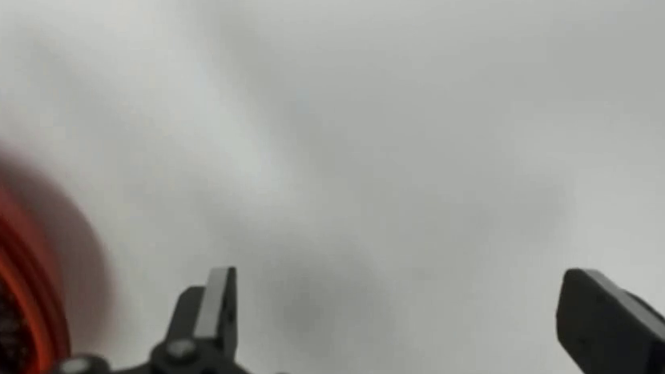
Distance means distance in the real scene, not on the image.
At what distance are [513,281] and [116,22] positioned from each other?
0.207 metres

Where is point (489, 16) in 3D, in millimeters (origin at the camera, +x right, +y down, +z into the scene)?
(58, -63, 228)

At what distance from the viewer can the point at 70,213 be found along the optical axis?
0.902ft

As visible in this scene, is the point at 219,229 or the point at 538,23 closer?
the point at 538,23

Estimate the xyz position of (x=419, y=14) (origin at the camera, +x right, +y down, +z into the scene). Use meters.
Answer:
(0.032, -0.064, 0.229)

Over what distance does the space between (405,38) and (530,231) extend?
101 millimetres

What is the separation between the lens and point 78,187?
26.9cm

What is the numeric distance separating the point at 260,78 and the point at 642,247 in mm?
179

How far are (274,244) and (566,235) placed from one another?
0.425 feet

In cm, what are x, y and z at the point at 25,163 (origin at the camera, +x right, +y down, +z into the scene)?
(-14.3, -1.1, 26.5)

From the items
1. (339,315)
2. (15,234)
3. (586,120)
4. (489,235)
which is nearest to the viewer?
(15,234)

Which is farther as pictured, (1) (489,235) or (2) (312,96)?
(1) (489,235)

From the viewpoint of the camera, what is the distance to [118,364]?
31.4 centimetres

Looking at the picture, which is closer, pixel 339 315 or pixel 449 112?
pixel 449 112

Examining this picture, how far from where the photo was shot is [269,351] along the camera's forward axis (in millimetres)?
302

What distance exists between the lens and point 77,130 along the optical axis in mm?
257

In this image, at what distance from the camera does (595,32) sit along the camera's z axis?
22.9cm

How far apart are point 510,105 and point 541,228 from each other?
59 mm

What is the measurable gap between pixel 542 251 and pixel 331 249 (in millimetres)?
94

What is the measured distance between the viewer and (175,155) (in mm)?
259

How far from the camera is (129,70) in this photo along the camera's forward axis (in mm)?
244

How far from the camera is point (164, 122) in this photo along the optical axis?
0.831 ft

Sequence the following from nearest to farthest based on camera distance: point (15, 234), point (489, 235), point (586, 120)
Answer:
point (15, 234) → point (586, 120) → point (489, 235)
